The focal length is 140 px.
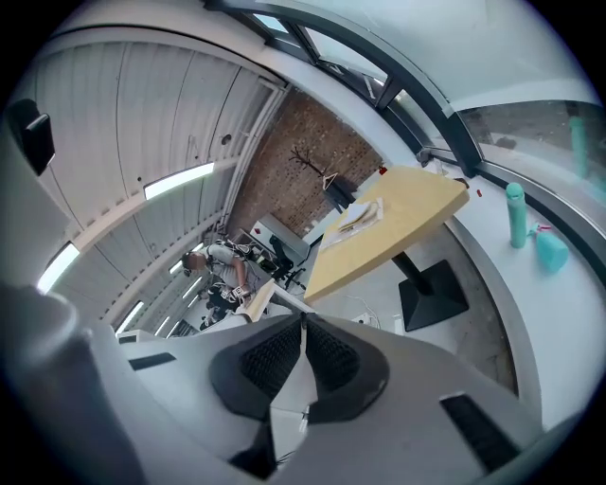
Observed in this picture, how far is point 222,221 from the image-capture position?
13.219 ft

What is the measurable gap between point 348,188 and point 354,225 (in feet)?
8.173

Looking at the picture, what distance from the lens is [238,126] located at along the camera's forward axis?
7.196ft

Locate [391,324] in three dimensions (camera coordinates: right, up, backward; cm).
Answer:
(63.0, -58.2, -85.8)

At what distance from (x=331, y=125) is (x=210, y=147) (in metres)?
2.240

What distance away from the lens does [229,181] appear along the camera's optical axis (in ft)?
11.508

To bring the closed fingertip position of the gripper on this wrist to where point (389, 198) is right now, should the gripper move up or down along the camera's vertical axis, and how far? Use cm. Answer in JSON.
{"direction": "up", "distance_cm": 22.9}

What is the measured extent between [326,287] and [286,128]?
3.139m

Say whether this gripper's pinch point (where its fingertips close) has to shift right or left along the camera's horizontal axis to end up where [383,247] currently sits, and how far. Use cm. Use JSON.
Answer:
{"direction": "right", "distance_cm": 22.0}

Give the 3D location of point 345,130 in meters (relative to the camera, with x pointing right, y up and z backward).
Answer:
(0.732, 2.041, -2.112)

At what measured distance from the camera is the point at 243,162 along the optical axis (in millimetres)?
2748

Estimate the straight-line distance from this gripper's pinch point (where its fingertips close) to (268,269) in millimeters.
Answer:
1963

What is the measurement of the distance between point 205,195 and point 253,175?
127.0 centimetres

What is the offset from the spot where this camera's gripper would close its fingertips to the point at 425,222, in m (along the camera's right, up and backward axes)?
(0.281, 0.103, -0.158)

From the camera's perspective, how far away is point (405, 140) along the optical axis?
3.700ft

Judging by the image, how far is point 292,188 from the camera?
3152mm

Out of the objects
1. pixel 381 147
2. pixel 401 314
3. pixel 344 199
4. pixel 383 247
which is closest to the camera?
pixel 383 247

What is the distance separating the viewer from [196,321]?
14.163 ft

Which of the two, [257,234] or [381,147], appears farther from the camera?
[257,234]

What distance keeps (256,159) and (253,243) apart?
2.526 m

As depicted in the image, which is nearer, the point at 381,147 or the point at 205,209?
the point at 381,147

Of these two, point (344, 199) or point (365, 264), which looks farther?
point (344, 199)

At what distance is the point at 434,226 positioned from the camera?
0.258 metres

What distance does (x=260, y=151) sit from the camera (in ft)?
9.226

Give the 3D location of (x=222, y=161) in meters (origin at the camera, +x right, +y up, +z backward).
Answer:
(-1.744, 1.772, -2.574)

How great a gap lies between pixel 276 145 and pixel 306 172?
89.0cm

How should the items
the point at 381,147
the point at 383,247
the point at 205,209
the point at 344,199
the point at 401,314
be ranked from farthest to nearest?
the point at 205,209 → the point at 344,199 → the point at 381,147 → the point at 401,314 → the point at 383,247
